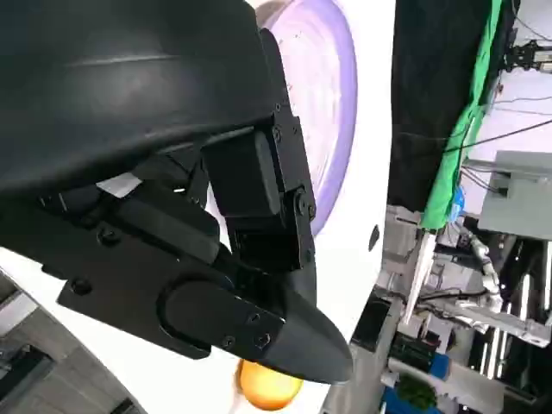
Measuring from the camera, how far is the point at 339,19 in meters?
0.279

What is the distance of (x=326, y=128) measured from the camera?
337 mm

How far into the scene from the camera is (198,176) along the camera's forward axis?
0.198m

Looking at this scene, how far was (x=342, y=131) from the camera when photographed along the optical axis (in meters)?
0.357

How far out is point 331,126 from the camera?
34.2cm

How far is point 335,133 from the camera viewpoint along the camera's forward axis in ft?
1.159

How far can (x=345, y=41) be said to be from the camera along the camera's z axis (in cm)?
29.9

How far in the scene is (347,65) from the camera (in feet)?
1.044

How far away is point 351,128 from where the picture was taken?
36.0 cm
